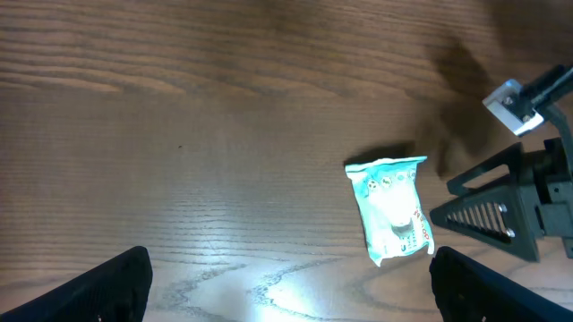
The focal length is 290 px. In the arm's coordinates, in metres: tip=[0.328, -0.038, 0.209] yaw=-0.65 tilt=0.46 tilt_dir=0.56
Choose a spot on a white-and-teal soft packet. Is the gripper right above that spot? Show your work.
White-and-teal soft packet: pixel (397, 226)
Spot straight below the gripper: (252, 187)
Error right in the picture: about 0.157 m
Error up in the picture: about -0.043 m
Picture right, in the arm's axes = (cos(yaw), sin(yaw)) = (cos(-0.65), sin(-0.65)) = (0.796, -0.605)
Picture up, in the arm's axes = (-sin(yaw), cos(yaw)) = (0.605, 0.796)
Move = error right * picture right + error up * picture up = 0.157 * (0.796, -0.605) + (-0.043) * (0.605, 0.796) = (0.099, -0.129) m
Goal = tip + move = (0.328, -0.038) + (0.099, -0.129) = (0.427, -0.167) m
Distance to move = sqrt(0.099^2 + (-0.129)^2) = 0.163 m
Lined up (within 0.02 m)? 0.163 >= 0.02, so no
